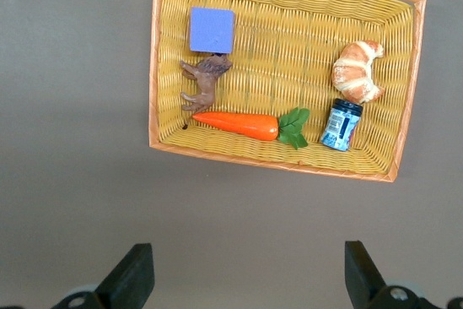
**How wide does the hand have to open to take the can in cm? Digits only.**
4

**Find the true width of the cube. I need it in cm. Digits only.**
6

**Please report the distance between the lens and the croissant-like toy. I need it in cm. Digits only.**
50

